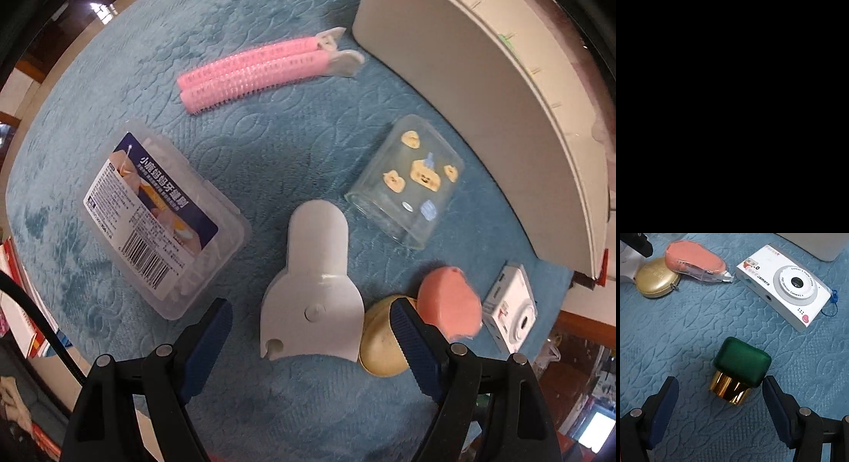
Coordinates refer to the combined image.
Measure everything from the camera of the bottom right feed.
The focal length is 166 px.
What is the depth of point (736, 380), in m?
0.112
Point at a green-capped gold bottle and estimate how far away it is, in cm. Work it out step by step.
Position in the image: (741, 369)
Endpoints: (714, 358), (760, 384)
Apparent size = √((760 - 714)² + (384 - 358)²) = 53 px
Actual size ≈ 3.7 cm
Depth = focal length × actual size / apparent size = 166 × 3.7 / 53 = 11.6 cm
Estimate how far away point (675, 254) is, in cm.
15.1
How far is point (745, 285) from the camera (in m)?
0.165
